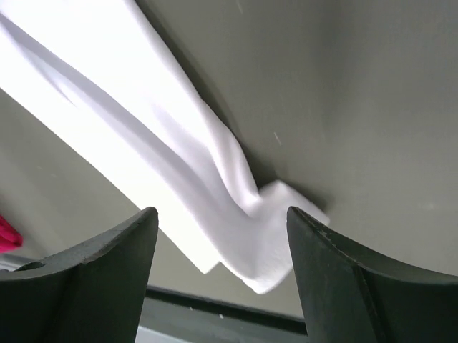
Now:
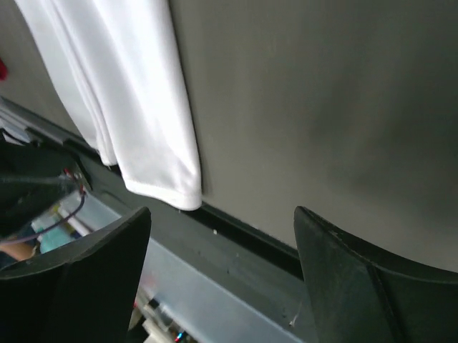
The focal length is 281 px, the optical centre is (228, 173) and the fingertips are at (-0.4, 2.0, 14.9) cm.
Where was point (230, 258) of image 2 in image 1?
[238, 332]
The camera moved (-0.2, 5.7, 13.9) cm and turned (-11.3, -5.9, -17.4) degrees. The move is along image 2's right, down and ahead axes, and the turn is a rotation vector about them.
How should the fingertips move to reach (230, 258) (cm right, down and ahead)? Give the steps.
Same point in image 1: (238, 332)
Lens distortion: small
Without the rotation = (238, 332) rotated by (11.3, 5.9, 17.4) degrees = (228, 267)
Disparity in y = 267 − 258 = 9 px, too small to triangulate
Depth by eye ≈ 30.0 cm
Right of the camera = (x − centre x) × depth / focal length = (230 − 228) × 30.0 / 281 = 0.2 cm
Down from the camera = (y − centre y) × depth / focal length = (258 − 173) × 30.0 / 281 = 9.1 cm
From the fingertips = (right, down, depth) − fingertips = (0.2, 9.1, 30.0) − (-0.4, 2.0, 14.9) = (0.6, 7.1, 15.1) cm
Would the fingertips close on that exact spot? no
